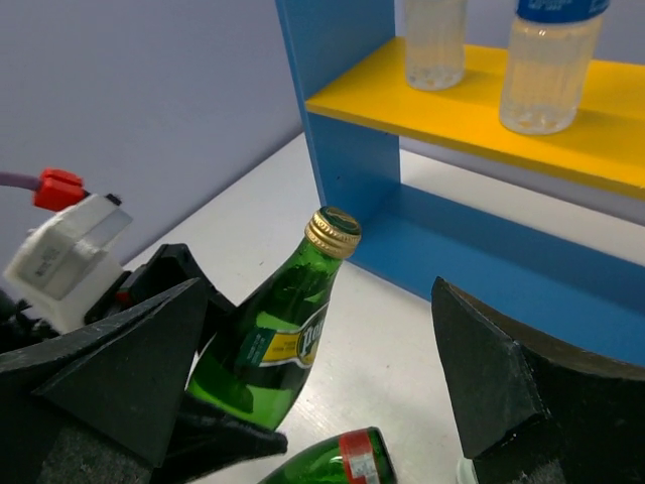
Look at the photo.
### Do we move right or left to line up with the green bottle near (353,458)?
Right

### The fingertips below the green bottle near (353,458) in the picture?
No

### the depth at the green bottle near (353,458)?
About 380 mm

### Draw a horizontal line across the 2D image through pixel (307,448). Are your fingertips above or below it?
Above

